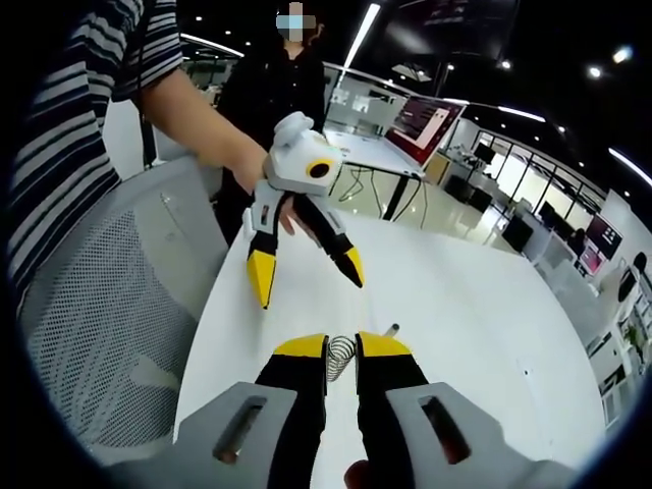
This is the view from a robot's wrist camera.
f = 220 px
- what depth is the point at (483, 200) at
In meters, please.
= 4.085
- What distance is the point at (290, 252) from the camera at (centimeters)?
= 38.5
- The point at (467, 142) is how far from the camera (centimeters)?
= 471.6
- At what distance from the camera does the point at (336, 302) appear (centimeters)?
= 32.2
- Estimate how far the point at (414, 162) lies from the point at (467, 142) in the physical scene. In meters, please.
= 5.960
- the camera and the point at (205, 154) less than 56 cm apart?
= yes
